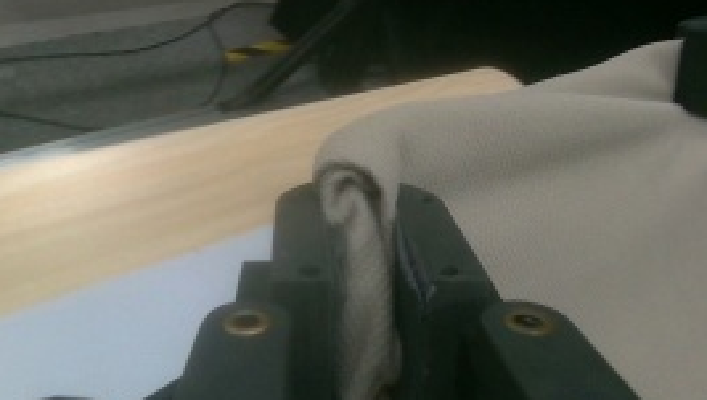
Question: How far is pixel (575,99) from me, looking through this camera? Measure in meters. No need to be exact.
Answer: roughly 0.17 m

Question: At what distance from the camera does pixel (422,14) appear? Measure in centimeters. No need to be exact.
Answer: roughly 143 cm

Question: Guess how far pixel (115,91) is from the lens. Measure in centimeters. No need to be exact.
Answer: roughly 134 cm

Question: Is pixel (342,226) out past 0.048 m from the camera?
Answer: yes

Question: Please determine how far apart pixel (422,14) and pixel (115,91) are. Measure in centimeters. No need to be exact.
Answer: roughly 77 cm

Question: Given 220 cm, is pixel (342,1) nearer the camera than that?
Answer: yes

